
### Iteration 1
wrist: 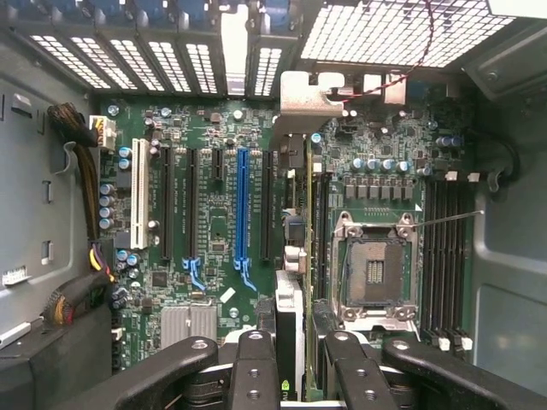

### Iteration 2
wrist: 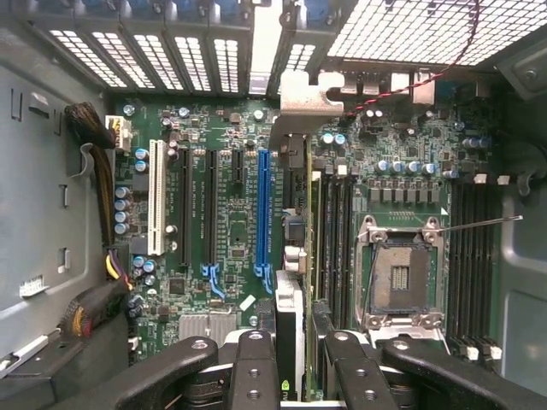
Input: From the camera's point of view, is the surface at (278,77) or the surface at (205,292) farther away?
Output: The surface at (205,292).
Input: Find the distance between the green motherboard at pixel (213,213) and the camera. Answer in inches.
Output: About 10.1 inches.
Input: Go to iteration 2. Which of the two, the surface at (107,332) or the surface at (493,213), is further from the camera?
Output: The surface at (493,213).
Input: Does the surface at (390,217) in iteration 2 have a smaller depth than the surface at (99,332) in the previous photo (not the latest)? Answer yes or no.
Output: No.
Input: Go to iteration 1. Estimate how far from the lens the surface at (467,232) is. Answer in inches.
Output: About 11.8 inches.
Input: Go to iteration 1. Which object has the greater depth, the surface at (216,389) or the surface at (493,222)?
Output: The surface at (493,222).
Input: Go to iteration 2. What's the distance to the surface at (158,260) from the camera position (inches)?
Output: About 10.3 inches.
